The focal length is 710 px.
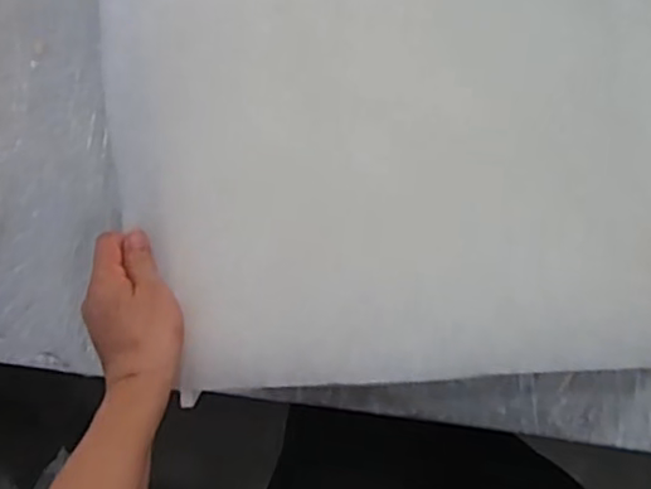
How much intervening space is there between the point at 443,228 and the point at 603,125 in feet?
0.489

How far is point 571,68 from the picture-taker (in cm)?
55.5

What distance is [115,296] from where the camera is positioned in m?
0.571

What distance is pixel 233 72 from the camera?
59.2 centimetres

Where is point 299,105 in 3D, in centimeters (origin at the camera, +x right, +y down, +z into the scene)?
(-2.4, -12.4, 60.3)

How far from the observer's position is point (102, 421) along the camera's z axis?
0.534 meters

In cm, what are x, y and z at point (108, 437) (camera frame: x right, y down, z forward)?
(-15.4, 13.1, 51.7)

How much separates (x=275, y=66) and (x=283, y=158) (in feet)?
0.263

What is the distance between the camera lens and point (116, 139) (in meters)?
0.583

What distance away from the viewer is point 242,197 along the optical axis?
1.999 feet

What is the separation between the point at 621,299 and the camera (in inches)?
22.35

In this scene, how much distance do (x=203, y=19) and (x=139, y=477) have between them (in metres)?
0.355

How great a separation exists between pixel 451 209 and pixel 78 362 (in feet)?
1.287

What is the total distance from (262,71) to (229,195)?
4.39 inches

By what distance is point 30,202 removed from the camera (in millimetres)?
679

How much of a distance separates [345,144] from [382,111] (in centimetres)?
4.2

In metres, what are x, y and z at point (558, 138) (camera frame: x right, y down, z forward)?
(0.185, -0.089, 0.568)

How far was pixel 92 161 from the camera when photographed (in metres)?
0.665
